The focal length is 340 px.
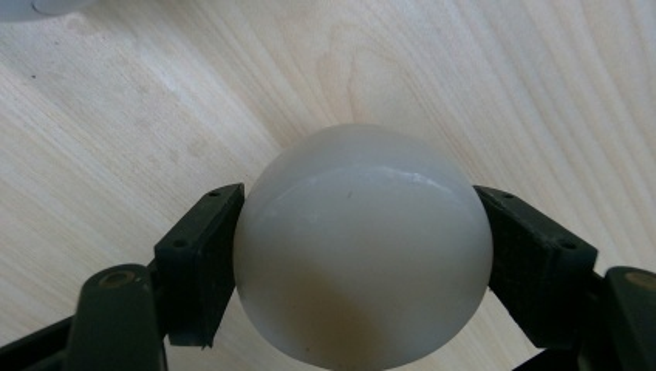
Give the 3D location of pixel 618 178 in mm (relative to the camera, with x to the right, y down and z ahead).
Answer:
(151, -3, 173)

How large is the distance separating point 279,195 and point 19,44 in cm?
13.0

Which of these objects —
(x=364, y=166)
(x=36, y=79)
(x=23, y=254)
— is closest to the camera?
(x=364, y=166)

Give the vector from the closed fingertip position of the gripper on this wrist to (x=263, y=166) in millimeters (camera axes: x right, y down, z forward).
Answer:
(-38, -15, 40)

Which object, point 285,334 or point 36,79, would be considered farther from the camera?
point 36,79

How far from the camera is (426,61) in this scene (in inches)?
5.61

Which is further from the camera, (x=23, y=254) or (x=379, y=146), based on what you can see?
(x=23, y=254)

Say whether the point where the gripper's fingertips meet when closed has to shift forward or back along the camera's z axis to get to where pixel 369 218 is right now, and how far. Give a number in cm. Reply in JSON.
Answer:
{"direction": "back", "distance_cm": 3.9}

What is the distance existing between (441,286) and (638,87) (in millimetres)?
157

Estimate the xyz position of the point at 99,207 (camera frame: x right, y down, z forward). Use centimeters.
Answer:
(-10.3, 1.0, 15.2)

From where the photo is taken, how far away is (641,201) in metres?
0.180

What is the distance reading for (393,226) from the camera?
7.4cm

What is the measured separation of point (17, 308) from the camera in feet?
0.544

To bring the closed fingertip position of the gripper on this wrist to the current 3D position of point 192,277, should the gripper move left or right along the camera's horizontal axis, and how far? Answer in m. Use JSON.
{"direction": "left", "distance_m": 0.036}

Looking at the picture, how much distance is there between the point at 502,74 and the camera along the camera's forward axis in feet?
0.484

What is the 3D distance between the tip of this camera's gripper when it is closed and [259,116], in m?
0.061

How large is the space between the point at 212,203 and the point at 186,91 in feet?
0.241

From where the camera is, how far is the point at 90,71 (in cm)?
13.1

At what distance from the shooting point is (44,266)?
159 mm

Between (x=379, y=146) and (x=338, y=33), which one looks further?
(x=338, y=33)

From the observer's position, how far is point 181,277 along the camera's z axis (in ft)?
0.218

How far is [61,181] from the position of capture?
146mm

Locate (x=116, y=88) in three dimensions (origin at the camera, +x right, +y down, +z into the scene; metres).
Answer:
(-0.085, -0.039, 0.134)

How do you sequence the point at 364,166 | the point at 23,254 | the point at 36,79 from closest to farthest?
the point at 364,166 < the point at 36,79 < the point at 23,254

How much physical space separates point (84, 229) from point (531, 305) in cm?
17.7

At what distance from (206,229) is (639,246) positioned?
238 mm
